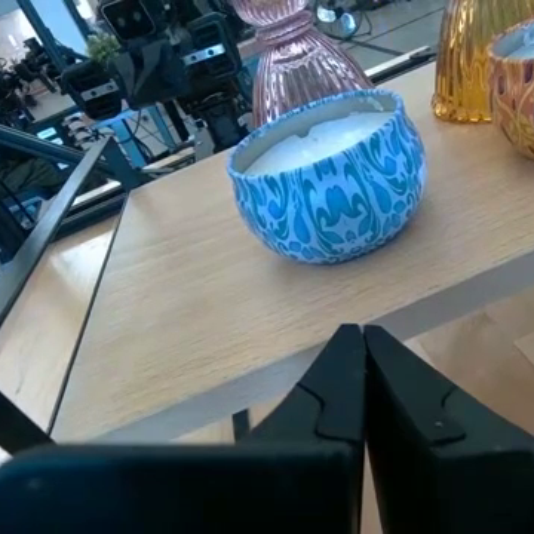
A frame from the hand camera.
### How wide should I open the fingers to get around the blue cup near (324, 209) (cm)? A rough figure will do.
6 cm

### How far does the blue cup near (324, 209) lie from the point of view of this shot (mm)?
131 mm

